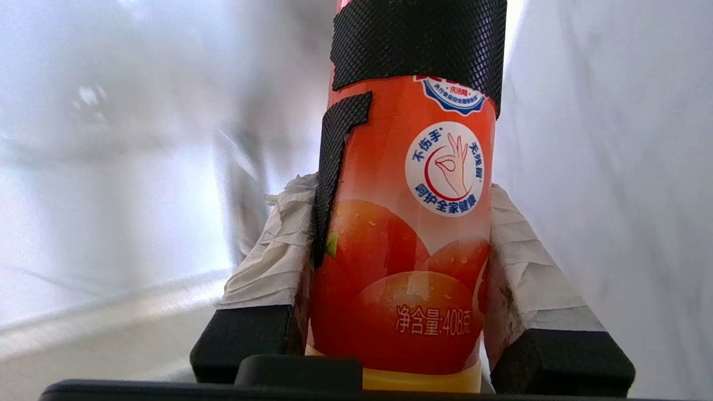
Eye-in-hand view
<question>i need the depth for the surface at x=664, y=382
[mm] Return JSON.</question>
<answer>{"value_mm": 386}</answer>
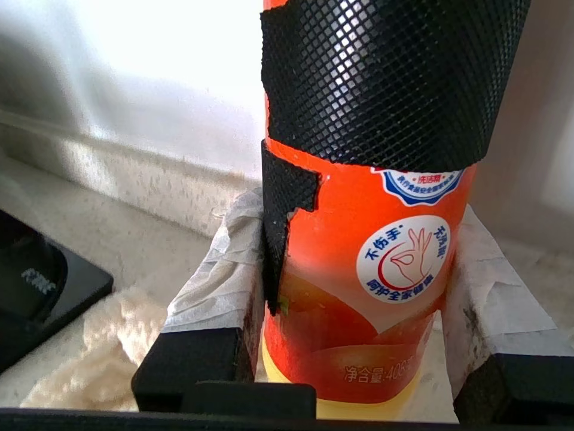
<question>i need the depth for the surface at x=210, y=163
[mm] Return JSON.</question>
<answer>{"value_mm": 241}</answer>
